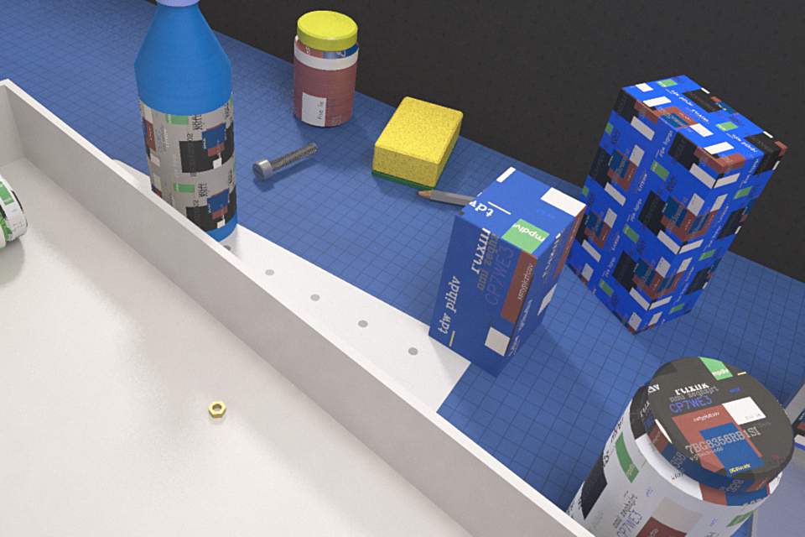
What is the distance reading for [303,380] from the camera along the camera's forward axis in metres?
0.487

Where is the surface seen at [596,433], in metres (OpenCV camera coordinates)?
(0.136, 0.115, 0.507)

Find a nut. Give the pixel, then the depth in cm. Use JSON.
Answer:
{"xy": [215, 406], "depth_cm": 47.8}

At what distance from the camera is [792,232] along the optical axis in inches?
28.94

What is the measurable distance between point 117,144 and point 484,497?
1.555 feet

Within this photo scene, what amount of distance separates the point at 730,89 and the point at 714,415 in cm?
45.1

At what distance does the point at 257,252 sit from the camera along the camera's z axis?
23.36 inches

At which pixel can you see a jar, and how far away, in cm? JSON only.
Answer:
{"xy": [688, 456], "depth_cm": 32.6}

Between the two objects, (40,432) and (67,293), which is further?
(67,293)

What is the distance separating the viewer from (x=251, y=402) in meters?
0.486

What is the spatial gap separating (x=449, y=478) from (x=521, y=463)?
0.256ft

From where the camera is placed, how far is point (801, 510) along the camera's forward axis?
18.47 inches

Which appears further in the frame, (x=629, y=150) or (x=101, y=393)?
(x=629, y=150)

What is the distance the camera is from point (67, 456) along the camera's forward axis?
442 mm

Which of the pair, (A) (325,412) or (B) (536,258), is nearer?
(B) (536,258)

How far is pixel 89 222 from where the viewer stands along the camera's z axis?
1.933ft

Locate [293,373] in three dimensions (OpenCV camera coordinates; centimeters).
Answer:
(-7.4, 7.1, 49.3)

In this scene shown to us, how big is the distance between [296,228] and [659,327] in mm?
312

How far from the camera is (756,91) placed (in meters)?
0.677
